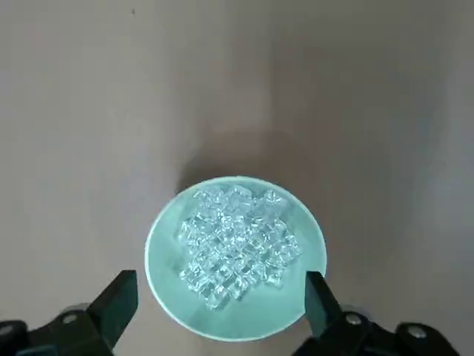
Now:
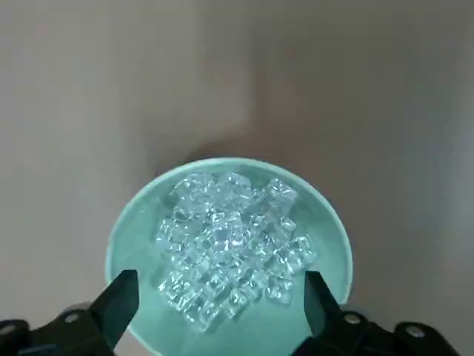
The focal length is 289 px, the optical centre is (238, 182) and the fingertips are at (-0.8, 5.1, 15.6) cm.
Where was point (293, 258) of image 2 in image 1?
[284, 251]
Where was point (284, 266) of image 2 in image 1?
[277, 258]
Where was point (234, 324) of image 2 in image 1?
[239, 303]
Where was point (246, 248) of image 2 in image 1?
[248, 243]
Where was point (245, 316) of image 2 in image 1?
[247, 297]
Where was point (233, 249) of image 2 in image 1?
[237, 244]
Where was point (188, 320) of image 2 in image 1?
[203, 299]
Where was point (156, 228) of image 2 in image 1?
[179, 227]
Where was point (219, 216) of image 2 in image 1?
[227, 218]
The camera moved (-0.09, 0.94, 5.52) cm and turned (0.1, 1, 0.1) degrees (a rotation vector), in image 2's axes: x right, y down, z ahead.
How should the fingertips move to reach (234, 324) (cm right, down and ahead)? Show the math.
In image 1: (239, 303)
Lens distortion: small
Without the rotation = (239, 303) rotated by (-0.1, -1, -0.1) degrees = (234, 304)
Disparity in y = 304 − 324 = -20 px
Pixels from centre = 304 − 182 = 122 px
Depth = (focal length × move down − pixels from centre × move ahead) ÷ disparity = (289 × 0.94 − 122 × 5.52) ÷ (-20) = (271.66 − 673.44) ÷ (-20) = -401.78 ÷ (-20) = 20.1 cm
Right of the camera = (x − centre x) × depth ÷ focal length = (234 − 238) × 20.1 ÷ 289 = -0.3 cm
Down from the camera = (y − centre y) × depth ÷ focal length = (324 − 182) × 20.1 ÷ 289 = 9.9 cm
From the fingertips = (right, down, depth) − fingertips = (-0.3, 9.9, 20.1) − (-0.8, 5.1, 15.6) = (0.5, 4.8, 4.5) cm
Between the fingers? no
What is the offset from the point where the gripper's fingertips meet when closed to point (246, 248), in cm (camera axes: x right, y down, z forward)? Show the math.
In image 1: (248, 243)
Lens distortion: small
Without the rotation = (248, 243) rotated by (-0.1, -1, -0.1) degrees = (243, 243)
Disparity in y = 243 − 248 = -5 px, too small to triangulate
Depth ≈ 19.3 cm
Right of the camera = (x − centre x) × depth ÷ focal length = (246 − 238) × 19.3 ÷ 289 = 0.5 cm
Down from the camera = (y − centre y) × depth ÷ focal length = (248 − 182) × 19.3 ÷ 289 = 4.4 cm
From the fingertips = (right, down, depth) − fingertips = (0.5, 4.4, 19.3) − (-0.8, 5.1, 15.6) = (1.3, -0.7, 3.7) cm
Between the fingers? no
